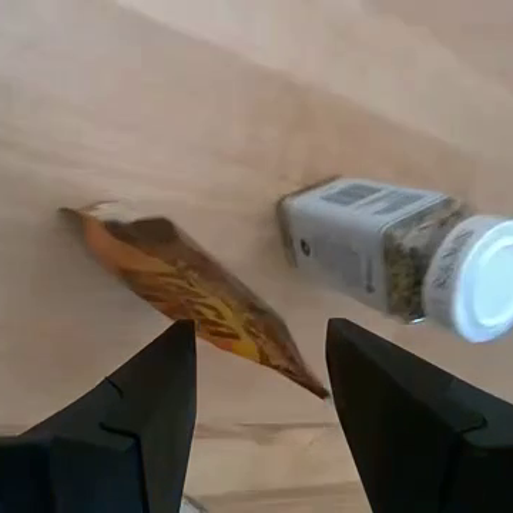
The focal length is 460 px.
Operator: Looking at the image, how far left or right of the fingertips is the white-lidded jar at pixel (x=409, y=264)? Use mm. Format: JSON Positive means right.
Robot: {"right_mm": 62}
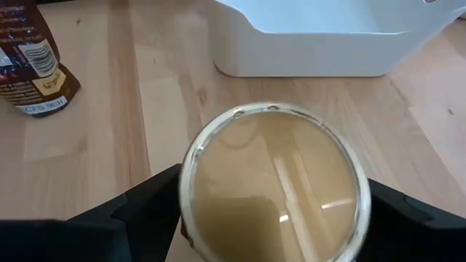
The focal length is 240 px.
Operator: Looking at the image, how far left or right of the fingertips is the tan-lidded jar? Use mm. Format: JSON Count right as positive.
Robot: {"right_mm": 3}
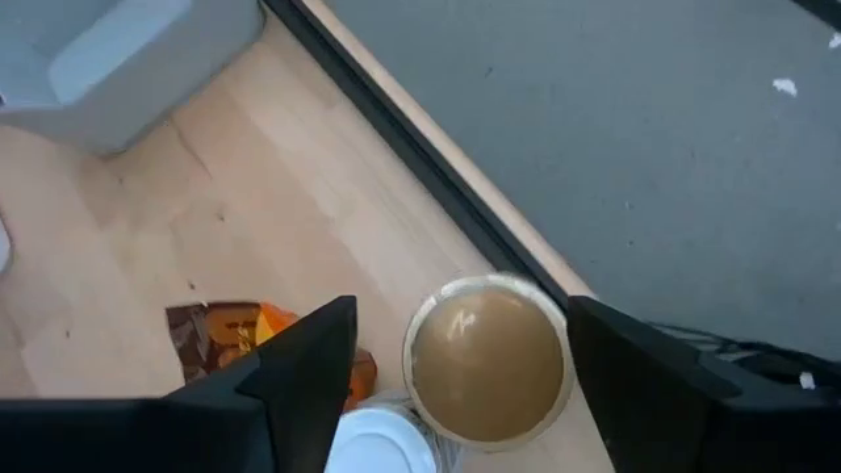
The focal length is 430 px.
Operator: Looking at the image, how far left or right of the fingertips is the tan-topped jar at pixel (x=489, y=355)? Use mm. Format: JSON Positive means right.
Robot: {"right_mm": 12}
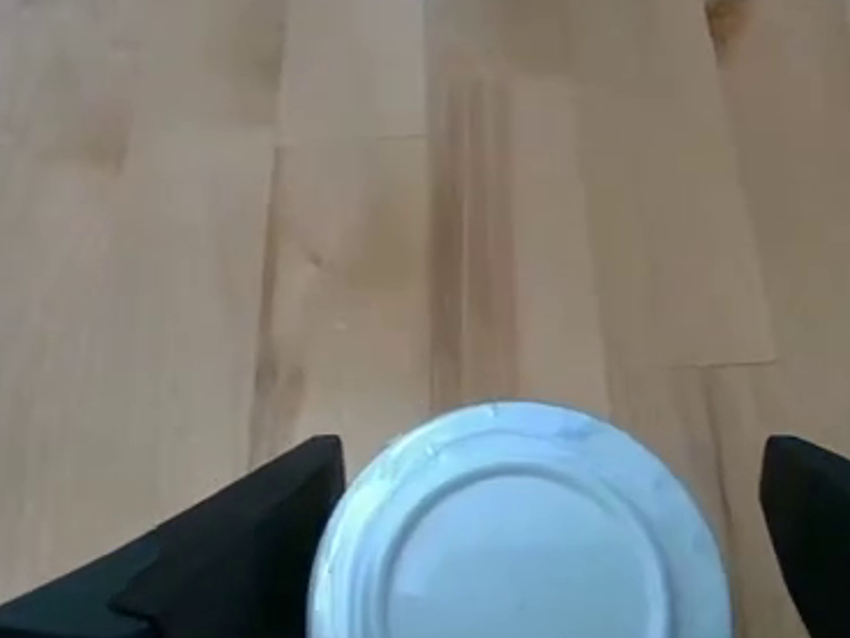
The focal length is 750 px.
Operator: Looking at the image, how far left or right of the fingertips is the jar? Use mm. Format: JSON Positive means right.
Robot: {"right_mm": -6}
